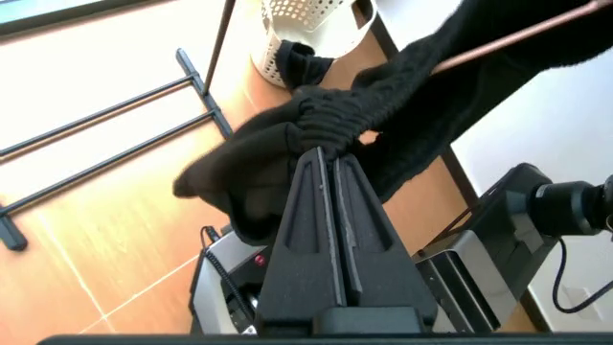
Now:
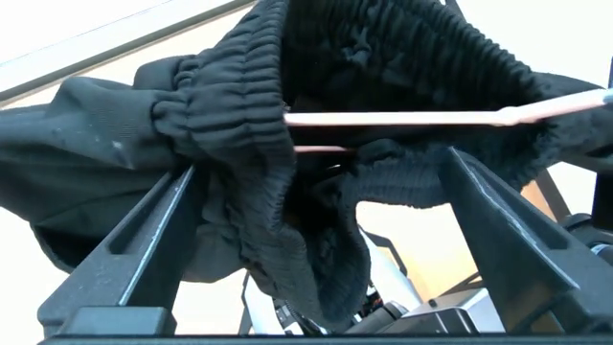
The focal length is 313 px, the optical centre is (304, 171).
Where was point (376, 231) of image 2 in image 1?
hidden
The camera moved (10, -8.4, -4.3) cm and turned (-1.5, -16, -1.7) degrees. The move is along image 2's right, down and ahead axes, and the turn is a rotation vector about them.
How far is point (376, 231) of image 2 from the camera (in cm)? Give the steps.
Same point in image 1: hidden, so can't triangulate
Estimated depth ~ 120.6 cm
